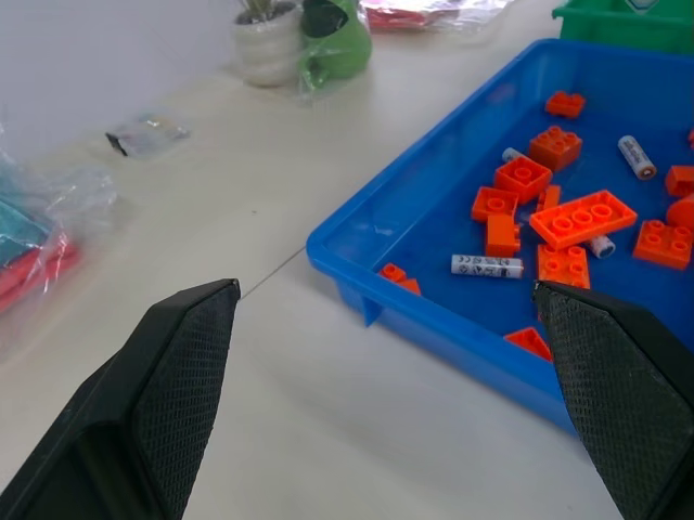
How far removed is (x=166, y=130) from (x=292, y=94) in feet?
0.507

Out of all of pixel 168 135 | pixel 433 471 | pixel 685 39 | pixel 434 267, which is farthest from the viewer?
pixel 168 135

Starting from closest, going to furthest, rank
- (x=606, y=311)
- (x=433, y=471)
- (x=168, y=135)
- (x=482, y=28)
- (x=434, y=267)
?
(x=606, y=311)
(x=433, y=471)
(x=434, y=267)
(x=168, y=135)
(x=482, y=28)

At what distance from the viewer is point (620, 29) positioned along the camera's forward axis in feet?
1.269

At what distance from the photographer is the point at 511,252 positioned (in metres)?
0.284

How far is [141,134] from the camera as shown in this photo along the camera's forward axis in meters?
0.478

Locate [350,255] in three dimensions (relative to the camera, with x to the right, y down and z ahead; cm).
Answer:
(0.3, -0.6, 27.8)

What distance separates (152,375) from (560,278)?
9.99 inches

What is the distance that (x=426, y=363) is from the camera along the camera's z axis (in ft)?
0.814

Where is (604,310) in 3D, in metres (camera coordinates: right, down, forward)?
(0.045, 0.008, 0.074)

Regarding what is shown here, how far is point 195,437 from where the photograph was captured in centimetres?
7.4

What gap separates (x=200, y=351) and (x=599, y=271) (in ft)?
0.884

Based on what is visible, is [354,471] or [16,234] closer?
[354,471]

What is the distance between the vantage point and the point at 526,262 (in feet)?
0.926

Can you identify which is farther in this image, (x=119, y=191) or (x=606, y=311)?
(x=119, y=191)

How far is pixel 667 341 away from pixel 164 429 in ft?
0.262

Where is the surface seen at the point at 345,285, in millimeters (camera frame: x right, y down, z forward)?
(-1, 13, 255)

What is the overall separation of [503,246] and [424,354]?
0.304 feet

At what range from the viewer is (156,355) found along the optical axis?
0.065m

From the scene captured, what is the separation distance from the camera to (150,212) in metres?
0.395

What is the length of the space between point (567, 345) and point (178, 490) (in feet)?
0.255

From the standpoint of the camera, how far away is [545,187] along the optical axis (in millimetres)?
319

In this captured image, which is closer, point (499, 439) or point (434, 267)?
point (499, 439)
